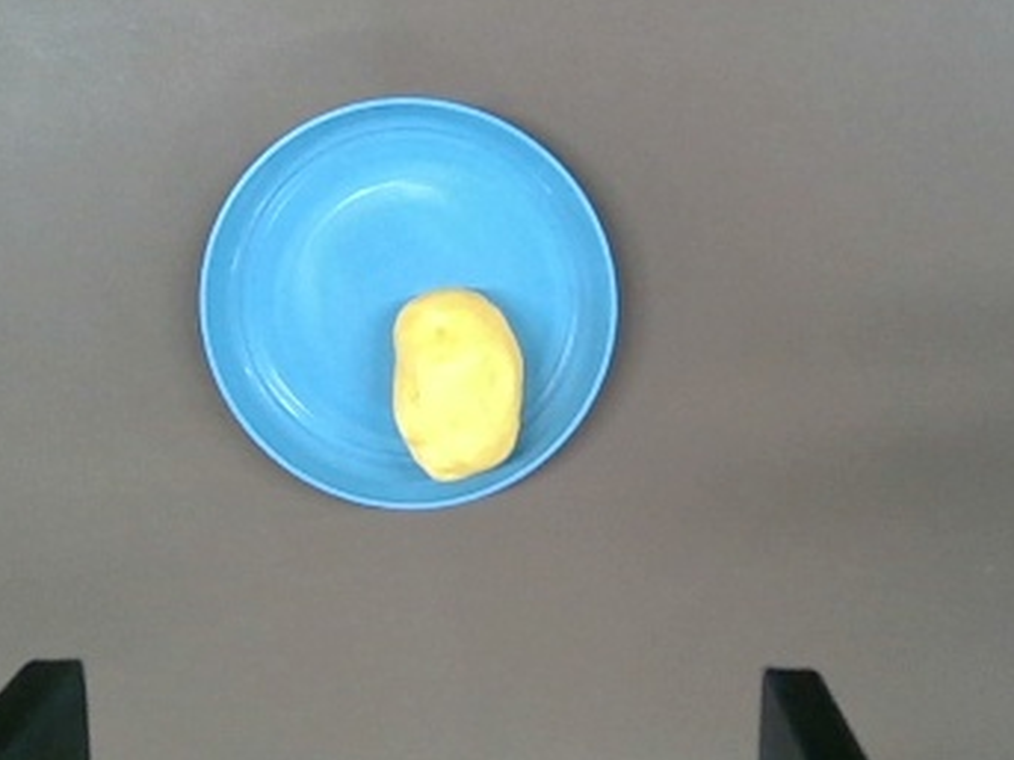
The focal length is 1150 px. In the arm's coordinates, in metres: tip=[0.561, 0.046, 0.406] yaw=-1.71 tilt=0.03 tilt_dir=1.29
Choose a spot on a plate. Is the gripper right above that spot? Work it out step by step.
Plate: pixel (323, 270)
Going straight down, the gripper lands at: (501, 307)
Error right in the picture ≈ -0.087 m
Error up in the picture ≈ 0.018 m
Picture right, in the arm's axes = (cos(yaw), sin(yaw)) = (cos(-1.71), sin(-1.71)) = (-0.139, -0.990)
Picture up, in the arm's axes = (-sin(yaw), cos(yaw)) = (0.990, -0.139)
Move = error right × picture right + error up × picture up = -0.087 × (-0.139, -0.990) + 0.018 × (0.990, -0.139) = (0.030, 0.084) m
Target = tip + move = (0.561, 0.046) + (0.030, 0.084) = (0.591, 0.130) m
Length of the move = √(0.030² + 0.084²) = 0.089 m
Lined up (within 0.02 m)? 0.089 ≥ 0.02, so no
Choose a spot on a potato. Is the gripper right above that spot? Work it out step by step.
Potato: pixel (453, 388)
Going straight down, the gripper lands at: (501, 307)
Error right in the picture ≈ -0.022 m
Error up in the picture ≈ -0.032 m
Picture right, in the arm's axes = (cos(yaw), sin(yaw)) = (cos(-1.71), sin(-1.71)) = (-0.139, -0.990)
Picture up, in the arm's axes = (-sin(yaw), cos(yaw)) = (0.990, -0.139)
Move = error right × picture right + error up × picture up = -0.022 × (-0.139, -0.990) + (-0.032) × (0.990, -0.139) = (-0.029, 0.026) m
Target = tip + move = (0.561, 0.046) + (-0.029, 0.026) = (0.532, 0.072) m
Length of the move = √((-0.029)² + 0.026²) = 0.039 m
Lined up (within 0.02 m)? 0.039 ≥ 0.02, so no
